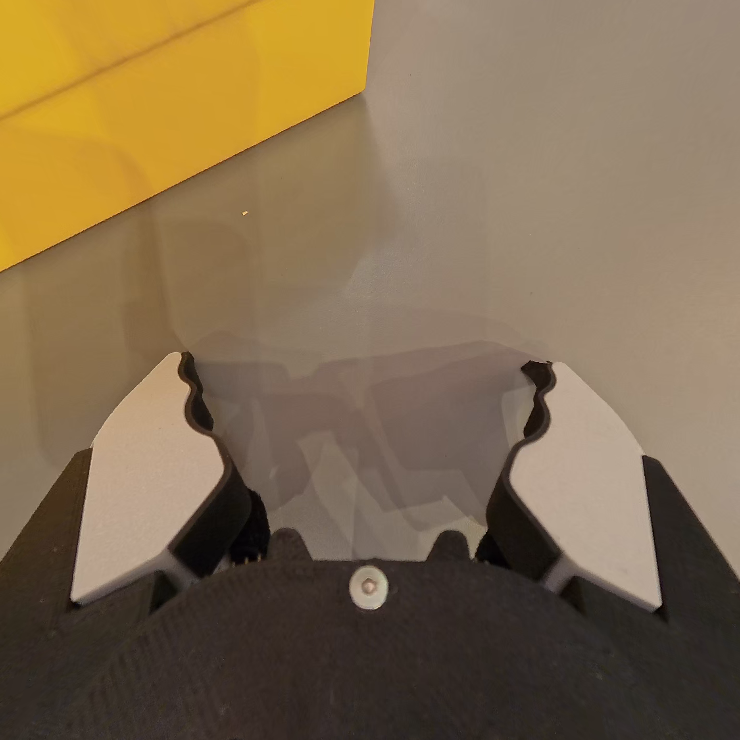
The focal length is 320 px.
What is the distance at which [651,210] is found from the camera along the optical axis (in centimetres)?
14.5

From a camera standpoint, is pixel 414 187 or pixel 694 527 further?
pixel 414 187

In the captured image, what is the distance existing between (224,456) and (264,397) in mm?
58

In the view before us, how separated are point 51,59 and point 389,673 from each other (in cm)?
15.1

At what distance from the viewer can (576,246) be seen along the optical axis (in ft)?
0.467

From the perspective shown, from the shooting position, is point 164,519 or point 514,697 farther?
point 164,519

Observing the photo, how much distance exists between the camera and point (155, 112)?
106mm

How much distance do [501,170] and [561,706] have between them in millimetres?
173

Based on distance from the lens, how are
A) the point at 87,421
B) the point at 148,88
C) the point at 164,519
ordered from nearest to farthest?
the point at 164,519
the point at 148,88
the point at 87,421

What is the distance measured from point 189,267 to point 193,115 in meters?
0.054

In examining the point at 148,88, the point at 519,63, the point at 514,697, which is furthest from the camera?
the point at 519,63

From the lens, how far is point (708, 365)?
5.40 inches

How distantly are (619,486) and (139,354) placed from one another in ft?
0.542

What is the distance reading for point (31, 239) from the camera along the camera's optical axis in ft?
0.407

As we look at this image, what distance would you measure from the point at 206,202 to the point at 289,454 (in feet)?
0.379

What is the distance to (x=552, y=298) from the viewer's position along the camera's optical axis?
0.457 ft

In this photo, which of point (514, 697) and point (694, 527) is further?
point (694, 527)

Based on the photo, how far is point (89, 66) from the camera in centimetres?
8.6

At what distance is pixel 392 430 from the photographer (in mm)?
131

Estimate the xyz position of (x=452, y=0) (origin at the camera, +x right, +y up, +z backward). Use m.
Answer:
(0.040, 0.180, -0.155)

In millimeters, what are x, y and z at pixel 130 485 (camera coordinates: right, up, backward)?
(-51, -25, -68)

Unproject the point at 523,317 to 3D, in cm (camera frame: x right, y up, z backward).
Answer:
(6.6, 2.3, -13.8)

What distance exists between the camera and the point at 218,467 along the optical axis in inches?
2.82
